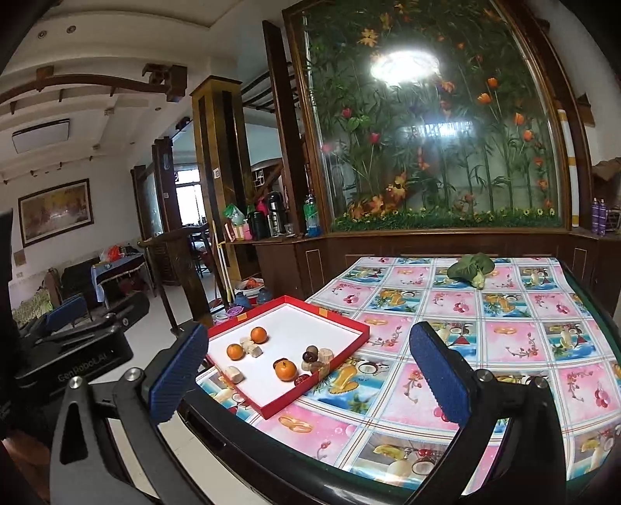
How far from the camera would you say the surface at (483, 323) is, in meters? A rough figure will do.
Depth: 0.38 meters.
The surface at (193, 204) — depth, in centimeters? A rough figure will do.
Close to 468 centimeters.
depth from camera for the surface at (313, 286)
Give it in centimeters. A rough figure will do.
I'd estimate 185 centimeters.
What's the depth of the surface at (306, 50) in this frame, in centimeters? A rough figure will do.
Estimated at 142 centimeters.
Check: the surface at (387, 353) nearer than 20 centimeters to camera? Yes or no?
No
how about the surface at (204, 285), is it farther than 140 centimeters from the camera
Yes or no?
Yes
